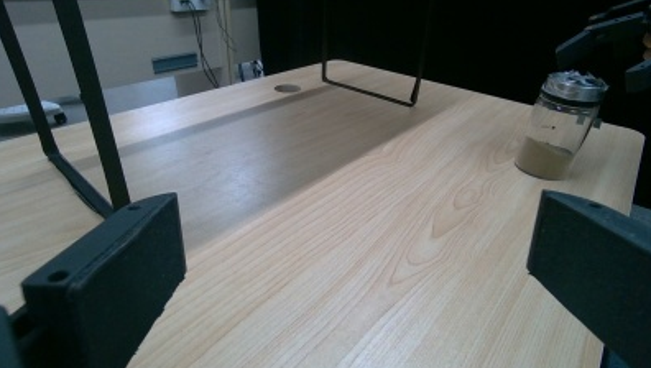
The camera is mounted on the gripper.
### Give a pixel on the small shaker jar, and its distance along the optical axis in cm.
559,125, 37.4 cm

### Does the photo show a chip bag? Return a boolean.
False

